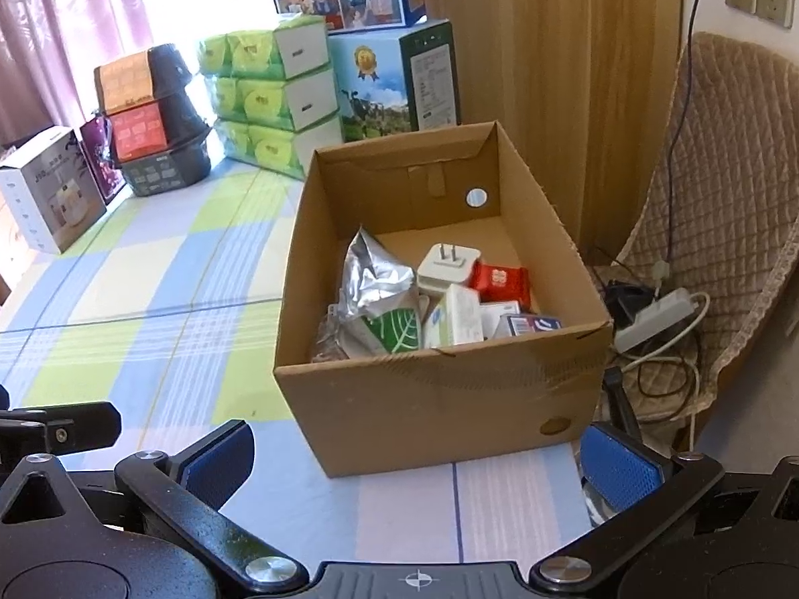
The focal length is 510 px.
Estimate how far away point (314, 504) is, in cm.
36.3
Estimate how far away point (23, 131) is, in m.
1.50
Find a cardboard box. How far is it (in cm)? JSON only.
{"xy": [440, 398], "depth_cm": 32.0}
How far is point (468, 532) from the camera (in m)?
0.33
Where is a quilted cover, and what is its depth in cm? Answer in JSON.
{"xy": [748, 217], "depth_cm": 62.1}
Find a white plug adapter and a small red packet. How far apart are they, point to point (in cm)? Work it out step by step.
White plug adapter: pixel (446, 267), depth ~ 50.6 cm
Small red packet: pixel (500, 281), depth ~ 48.8 cm
Gap across the image ~ 5.3 cm
Depth gap = 50.6 - 48.8 = 1.8 cm
Distance = sqrt(gap across the image**2 + depth gap**2) = sqrt(5.3**2 + 1.8**2) = 5.6 cm
